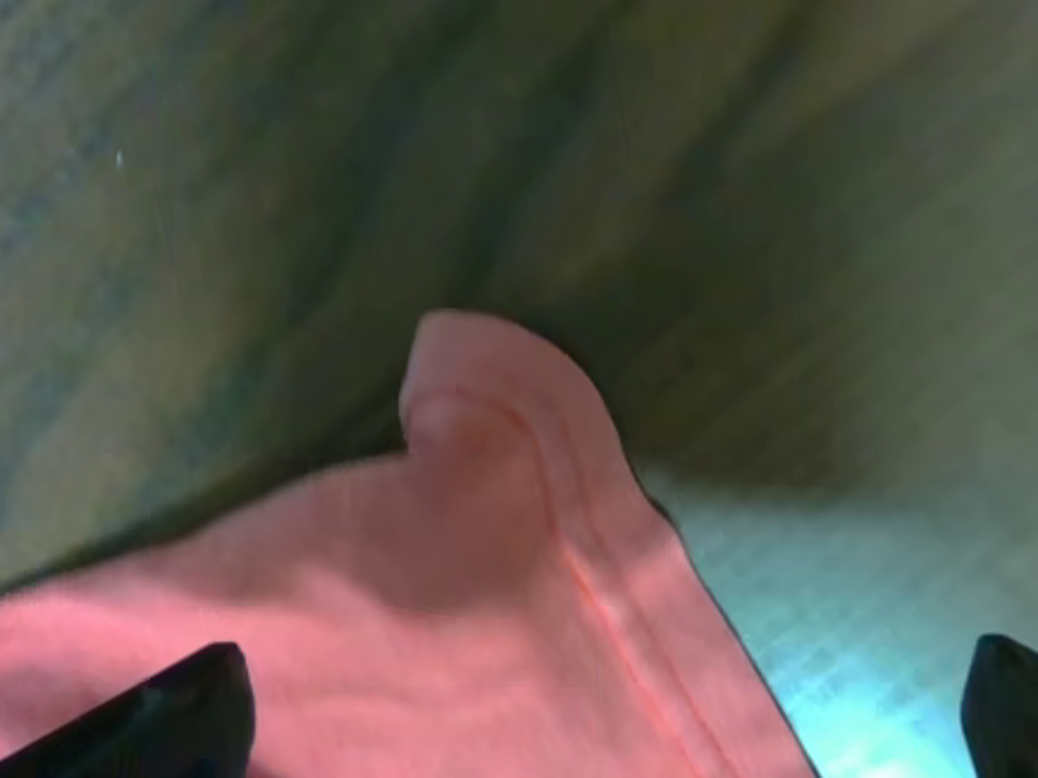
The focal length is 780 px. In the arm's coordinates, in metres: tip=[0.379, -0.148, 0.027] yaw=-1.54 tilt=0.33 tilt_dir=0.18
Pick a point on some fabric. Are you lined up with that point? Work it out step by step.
Fabric: pixel (516, 707)
Where the gripper would land: (612, 606)
Offset right in the picture: about -0.017 m
Offset up in the picture: about -0.019 m
Picture right, in the arm's axes = (cos(yaw), sin(yaw)) = (cos(-1.54), sin(-1.54)) = (0.031, -1.000)
Picture up, in the arm's axes = (-sin(yaw), cos(yaw)) = (1.000, 0.031)
Move = offset right * picture right + offset up * picture up = -0.017 * (0.031, -1.000) + (-0.019) * (1.000, 0.031) = (-0.020, 0.016) m
New position = tip + move = (0.379, -0.148) + (-0.020, 0.016) = (0.359, -0.132) m
Length of the move = sqrt((-0.020)^2 + 0.016^2) = 0.026 m
Lined up (within 0.02 m)? 0.026 >= 0.02, so no
